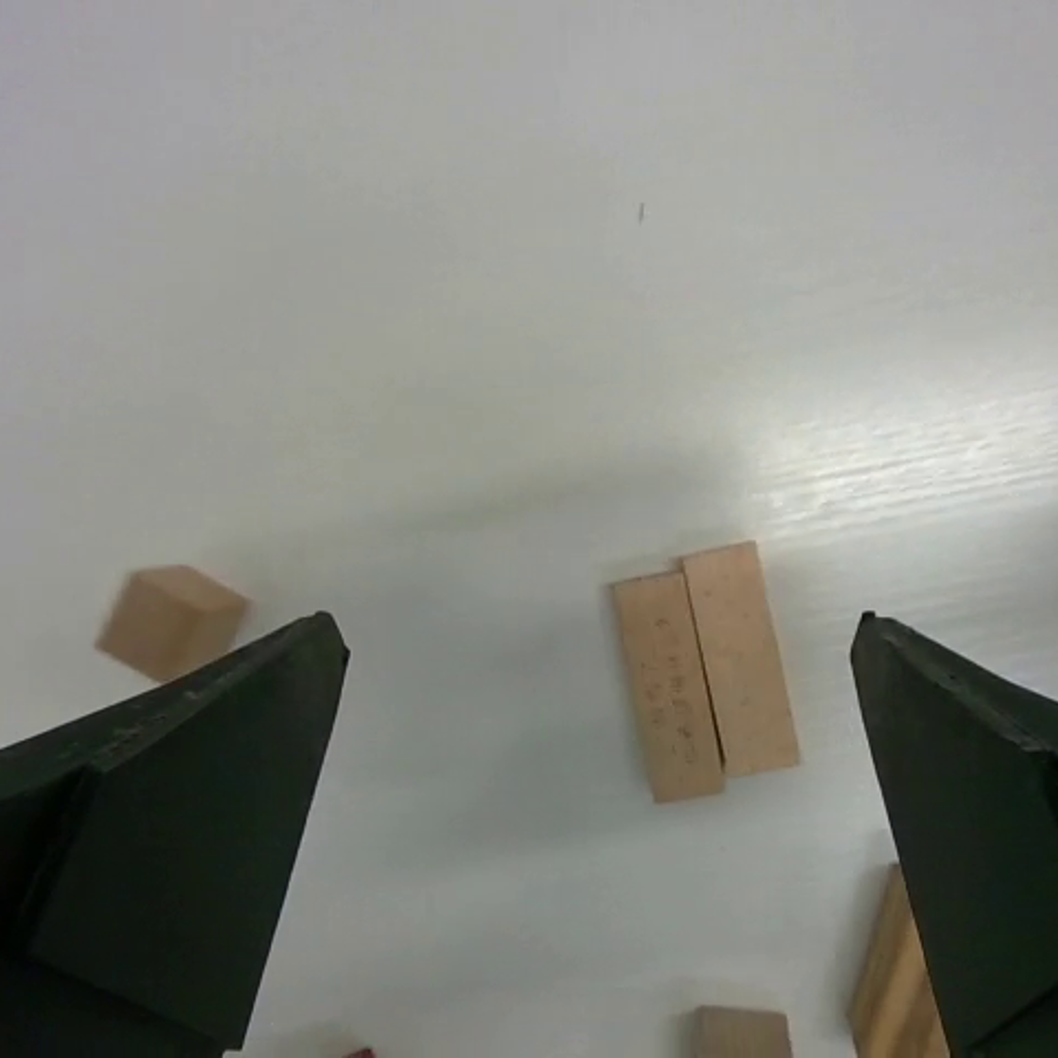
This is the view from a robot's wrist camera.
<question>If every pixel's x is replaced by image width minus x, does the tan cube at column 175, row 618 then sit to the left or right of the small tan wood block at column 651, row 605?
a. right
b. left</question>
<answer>a. right</answer>
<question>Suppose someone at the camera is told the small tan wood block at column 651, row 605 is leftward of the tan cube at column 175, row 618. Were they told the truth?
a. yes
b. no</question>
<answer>b. no</answer>
